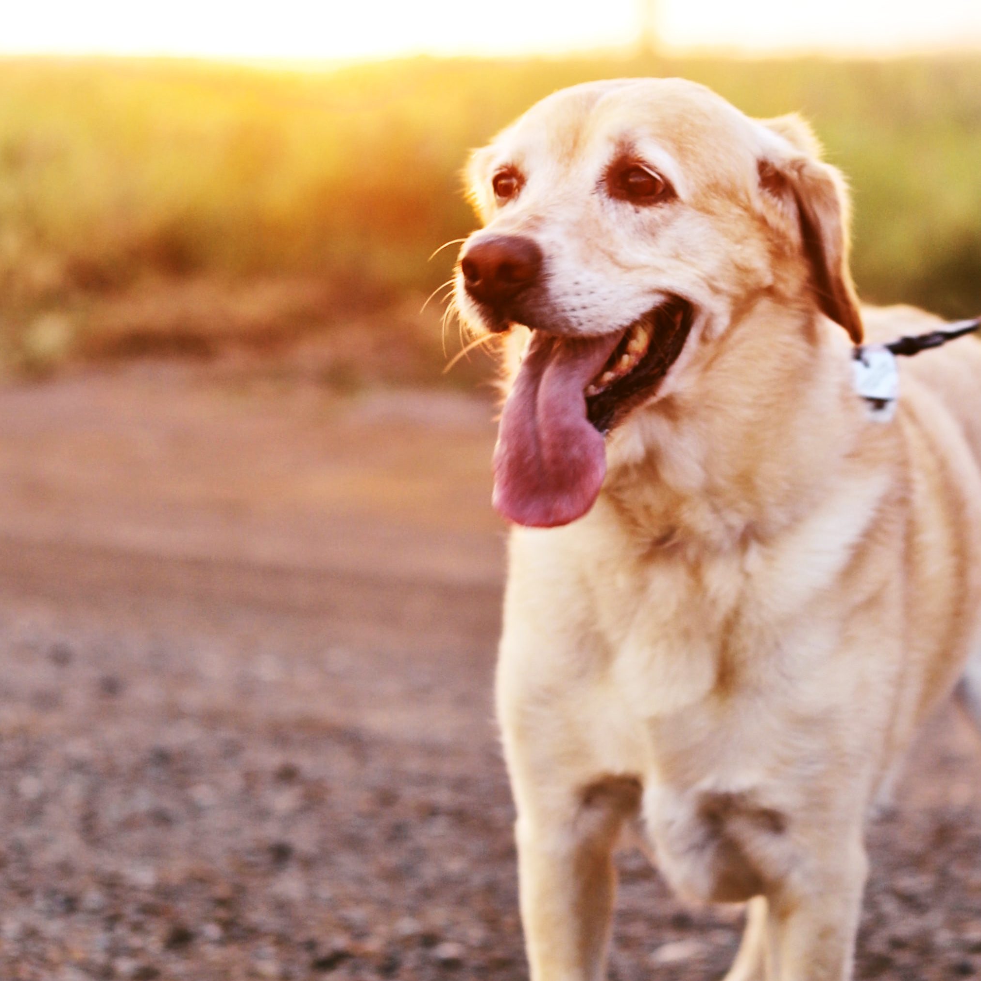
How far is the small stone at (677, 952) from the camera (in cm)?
324.8
